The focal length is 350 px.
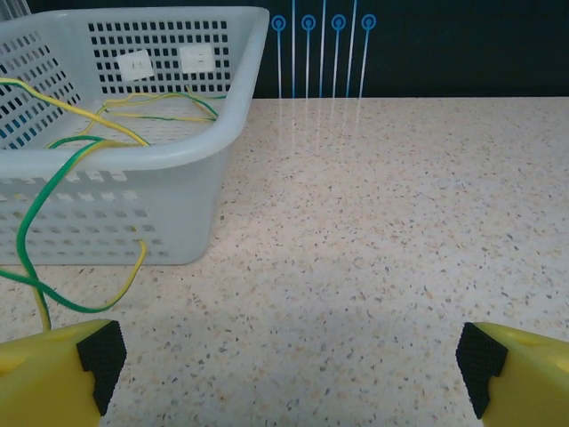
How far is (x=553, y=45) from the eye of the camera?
43.4cm

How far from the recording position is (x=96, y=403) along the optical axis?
0.275 ft

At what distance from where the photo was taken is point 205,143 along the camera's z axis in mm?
143

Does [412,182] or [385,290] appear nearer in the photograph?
[385,290]

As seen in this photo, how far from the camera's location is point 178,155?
0.139m

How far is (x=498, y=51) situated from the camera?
438 millimetres

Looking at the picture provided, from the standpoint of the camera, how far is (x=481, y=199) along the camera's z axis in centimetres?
27.9

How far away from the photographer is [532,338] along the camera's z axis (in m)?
0.078

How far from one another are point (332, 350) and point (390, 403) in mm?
36

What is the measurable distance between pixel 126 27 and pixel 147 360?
0.394 metres

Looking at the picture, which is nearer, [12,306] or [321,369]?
[321,369]

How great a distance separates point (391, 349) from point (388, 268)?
57mm

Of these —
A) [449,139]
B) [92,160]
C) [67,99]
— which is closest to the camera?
[92,160]

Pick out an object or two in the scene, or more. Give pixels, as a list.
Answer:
- yellow cable [89,114]

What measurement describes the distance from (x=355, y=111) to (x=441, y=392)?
32.8 cm

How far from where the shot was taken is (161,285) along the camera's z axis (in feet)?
0.706

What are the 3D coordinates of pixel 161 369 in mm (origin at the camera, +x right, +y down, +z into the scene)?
(-62, 79, 173)

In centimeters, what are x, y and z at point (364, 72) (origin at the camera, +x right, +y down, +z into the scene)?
(10.7, -18.6, 45.6)
